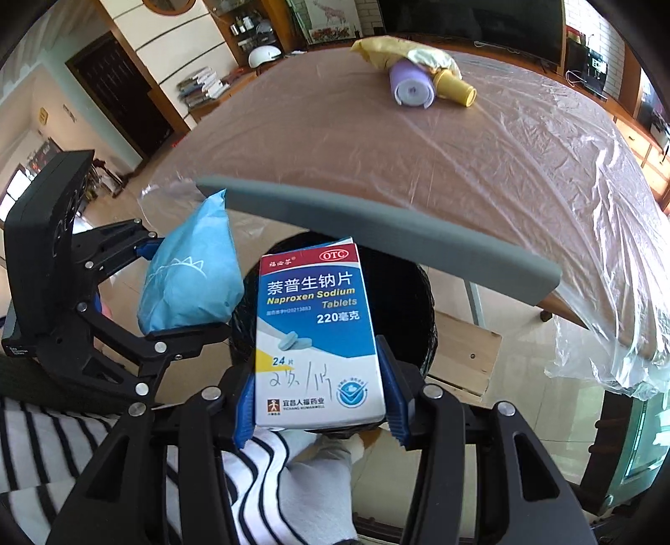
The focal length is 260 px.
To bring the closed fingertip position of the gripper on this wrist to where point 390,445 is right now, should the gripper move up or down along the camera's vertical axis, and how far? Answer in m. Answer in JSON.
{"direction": "down", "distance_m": 0.526}

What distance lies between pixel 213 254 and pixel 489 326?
966 millimetres

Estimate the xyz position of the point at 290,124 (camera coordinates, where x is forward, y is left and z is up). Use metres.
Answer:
(0.258, 0.037, 0.185)

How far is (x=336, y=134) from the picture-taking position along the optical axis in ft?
0.737

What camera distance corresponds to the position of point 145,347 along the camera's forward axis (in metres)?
0.118

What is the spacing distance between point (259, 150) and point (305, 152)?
0.202 feet

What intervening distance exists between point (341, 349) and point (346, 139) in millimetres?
204

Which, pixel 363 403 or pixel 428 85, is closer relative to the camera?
pixel 363 403

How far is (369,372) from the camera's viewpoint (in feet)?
0.289

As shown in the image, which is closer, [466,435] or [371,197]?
[466,435]

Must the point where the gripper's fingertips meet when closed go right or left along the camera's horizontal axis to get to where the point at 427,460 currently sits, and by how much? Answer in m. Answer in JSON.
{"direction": "right", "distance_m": 0.025}

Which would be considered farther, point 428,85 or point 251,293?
point 251,293

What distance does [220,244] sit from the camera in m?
0.157

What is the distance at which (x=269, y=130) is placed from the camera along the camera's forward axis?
0.873 feet

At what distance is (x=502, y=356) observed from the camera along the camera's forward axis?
75.0 cm

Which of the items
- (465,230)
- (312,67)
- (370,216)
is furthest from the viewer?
(312,67)

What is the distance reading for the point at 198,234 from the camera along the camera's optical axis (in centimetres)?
15.1

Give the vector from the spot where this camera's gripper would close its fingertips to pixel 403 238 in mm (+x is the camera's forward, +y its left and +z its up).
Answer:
(18, -47, 64)

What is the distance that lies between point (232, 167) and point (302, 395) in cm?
25.3

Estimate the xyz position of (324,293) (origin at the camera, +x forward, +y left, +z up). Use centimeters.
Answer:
(10.7, -0.1, -0.4)

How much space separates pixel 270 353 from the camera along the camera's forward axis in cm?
9.6

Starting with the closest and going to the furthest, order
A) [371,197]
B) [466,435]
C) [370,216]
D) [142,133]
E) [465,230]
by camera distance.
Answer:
[466,435] → [465,230] → [370,216] → [371,197] → [142,133]

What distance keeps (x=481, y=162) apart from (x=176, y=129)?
2.276m

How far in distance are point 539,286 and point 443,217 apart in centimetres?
7.8

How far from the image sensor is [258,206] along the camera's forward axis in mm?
201

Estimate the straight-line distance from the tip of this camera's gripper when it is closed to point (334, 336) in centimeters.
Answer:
3.6

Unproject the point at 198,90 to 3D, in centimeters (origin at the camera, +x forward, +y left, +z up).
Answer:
(126.4, 86.0, 134.3)
